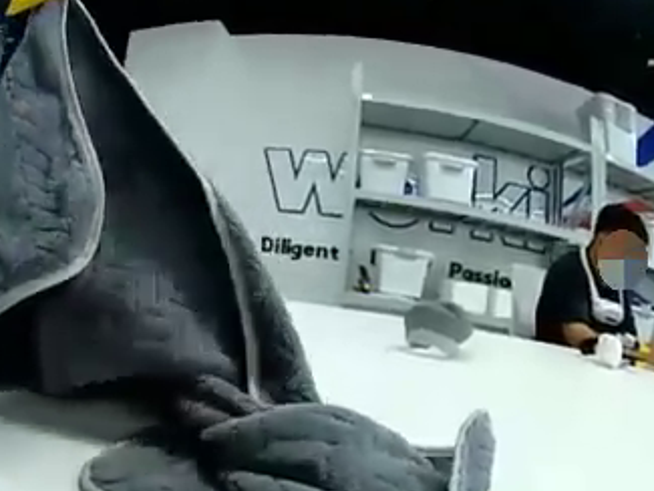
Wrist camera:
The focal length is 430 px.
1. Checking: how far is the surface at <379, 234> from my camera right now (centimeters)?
Around 282.1 cm.
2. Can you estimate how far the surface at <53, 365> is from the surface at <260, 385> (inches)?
I'd say 6.4 in.
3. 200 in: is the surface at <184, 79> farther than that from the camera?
nope
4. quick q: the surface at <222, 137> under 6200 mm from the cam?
yep
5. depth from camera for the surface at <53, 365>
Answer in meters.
The depth is 0.263 m.
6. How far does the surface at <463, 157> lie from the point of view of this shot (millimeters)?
2800 mm from the camera.
